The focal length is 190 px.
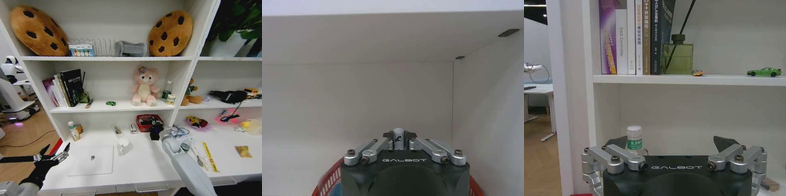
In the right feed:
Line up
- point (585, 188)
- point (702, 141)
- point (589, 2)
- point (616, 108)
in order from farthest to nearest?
point (585, 188) → point (702, 141) → point (616, 108) → point (589, 2)

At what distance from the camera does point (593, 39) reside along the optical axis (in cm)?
45.4

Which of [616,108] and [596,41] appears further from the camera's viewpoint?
[616,108]

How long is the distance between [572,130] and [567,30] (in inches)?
15.29

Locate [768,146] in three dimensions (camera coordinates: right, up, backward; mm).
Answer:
(437, -188, -692)

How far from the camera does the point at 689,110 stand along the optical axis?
692 millimetres

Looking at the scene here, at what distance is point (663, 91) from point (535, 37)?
448.7 centimetres

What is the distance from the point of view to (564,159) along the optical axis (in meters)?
0.77

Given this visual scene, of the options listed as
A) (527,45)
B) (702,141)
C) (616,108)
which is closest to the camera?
(616,108)

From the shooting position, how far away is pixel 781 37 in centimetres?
62.0

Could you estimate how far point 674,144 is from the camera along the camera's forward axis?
2.362 feet

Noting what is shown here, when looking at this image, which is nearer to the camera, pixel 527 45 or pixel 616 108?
pixel 616 108

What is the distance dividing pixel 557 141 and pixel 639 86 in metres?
0.40

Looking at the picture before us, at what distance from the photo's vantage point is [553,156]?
226.5cm

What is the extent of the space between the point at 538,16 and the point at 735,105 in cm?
527.2

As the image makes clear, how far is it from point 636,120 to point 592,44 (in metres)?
0.35

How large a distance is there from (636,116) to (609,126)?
14.5 centimetres

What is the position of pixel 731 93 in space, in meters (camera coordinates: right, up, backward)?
(0.281, 0.018, -0.669)

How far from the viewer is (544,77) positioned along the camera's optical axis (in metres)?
4.04

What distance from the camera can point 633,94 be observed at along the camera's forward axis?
69.7 centimetres

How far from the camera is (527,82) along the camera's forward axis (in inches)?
149.40

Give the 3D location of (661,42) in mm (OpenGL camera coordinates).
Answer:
(18, 147, -490)

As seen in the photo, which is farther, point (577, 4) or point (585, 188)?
point (585, 188)
